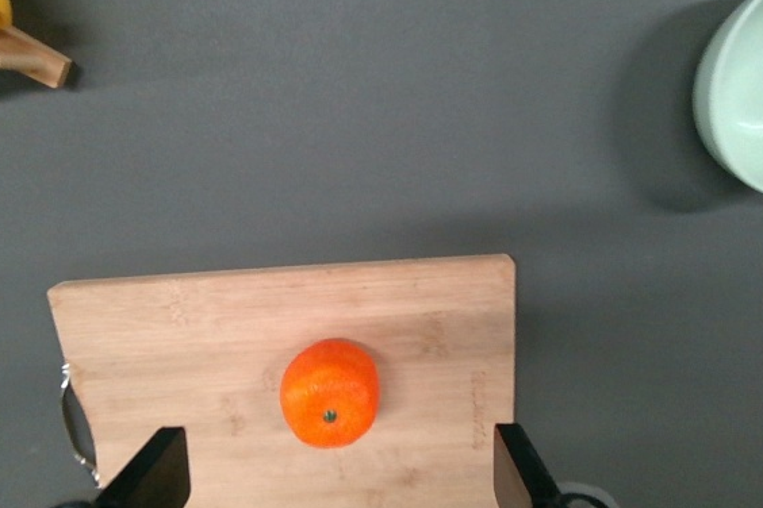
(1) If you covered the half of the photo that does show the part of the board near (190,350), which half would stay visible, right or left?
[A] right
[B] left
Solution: A
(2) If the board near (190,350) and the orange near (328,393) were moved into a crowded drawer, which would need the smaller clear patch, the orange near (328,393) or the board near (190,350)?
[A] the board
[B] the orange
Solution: B
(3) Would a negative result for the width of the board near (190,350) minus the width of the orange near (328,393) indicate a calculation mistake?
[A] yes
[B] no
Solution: A
